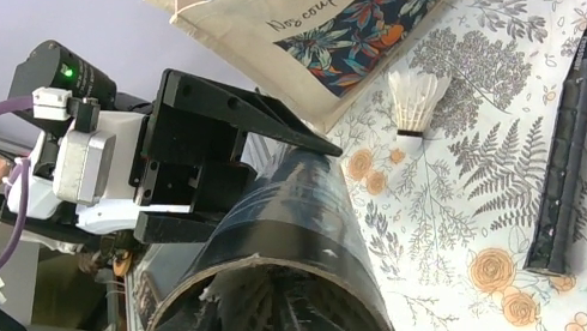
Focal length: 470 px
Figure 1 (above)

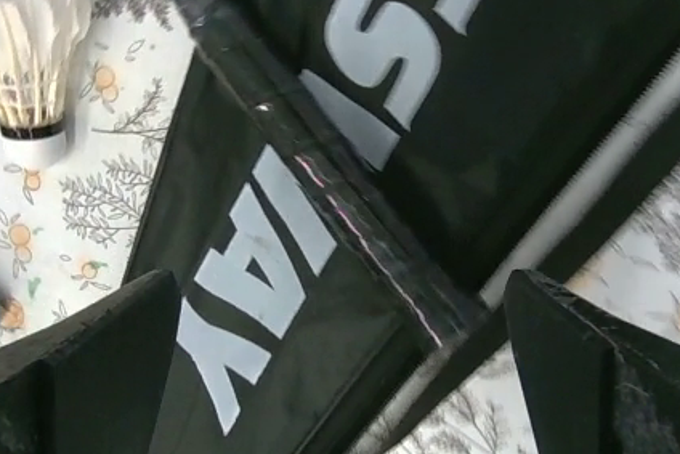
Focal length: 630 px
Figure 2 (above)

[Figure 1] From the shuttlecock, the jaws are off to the left as seen in the photo.
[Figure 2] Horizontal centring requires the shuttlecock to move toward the right.
